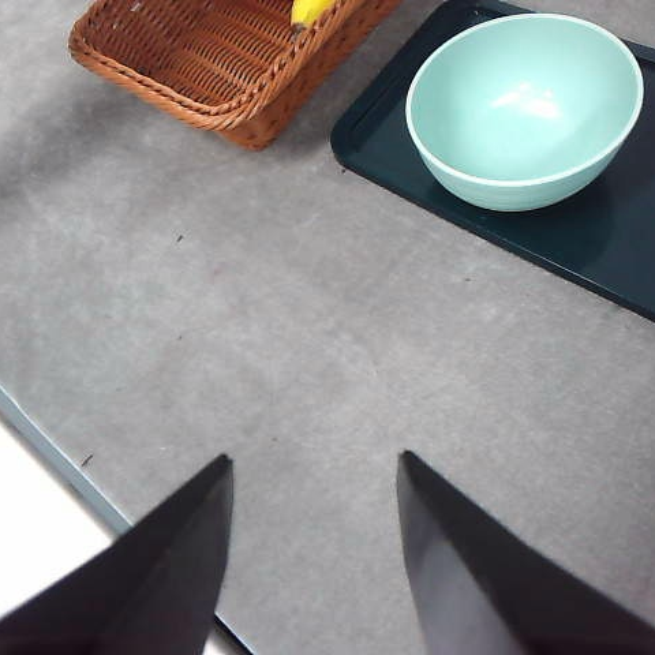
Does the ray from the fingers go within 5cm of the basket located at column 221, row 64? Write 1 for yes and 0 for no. 0
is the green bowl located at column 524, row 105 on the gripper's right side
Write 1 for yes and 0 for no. 1
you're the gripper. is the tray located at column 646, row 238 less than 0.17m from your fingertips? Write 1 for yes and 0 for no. 0
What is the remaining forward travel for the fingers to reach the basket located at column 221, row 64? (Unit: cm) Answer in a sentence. Moving straight along its axis, the tool tip reaches the level of the basket located at column 221, row 64 after 41.7cm.
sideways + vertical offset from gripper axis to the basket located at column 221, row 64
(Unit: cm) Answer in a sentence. The sideways and vertical offset from the gripper's axis to the basket located at column 221, row 64 is 7.0cm to the left and 8.8cm up.
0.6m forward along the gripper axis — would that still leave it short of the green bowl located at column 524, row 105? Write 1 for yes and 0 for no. 0
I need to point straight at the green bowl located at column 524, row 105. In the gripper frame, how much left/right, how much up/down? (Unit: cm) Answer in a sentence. The sideways and vertical offset from the gripper's axis to the green bowl located at column 524, row 105 is 13.1cm to the right and 6.1cm up.
